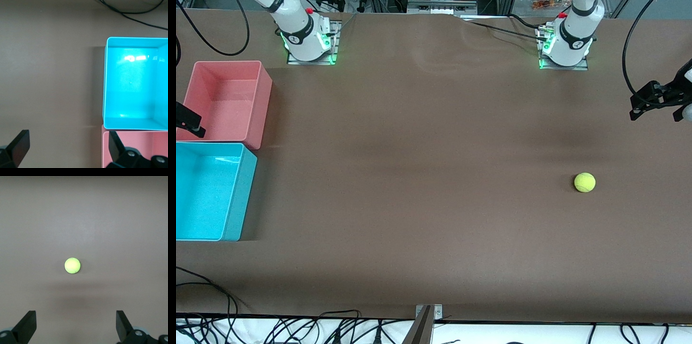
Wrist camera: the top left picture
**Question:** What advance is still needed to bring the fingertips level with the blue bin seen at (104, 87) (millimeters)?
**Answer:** 347 mm

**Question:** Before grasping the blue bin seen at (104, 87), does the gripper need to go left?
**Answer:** no

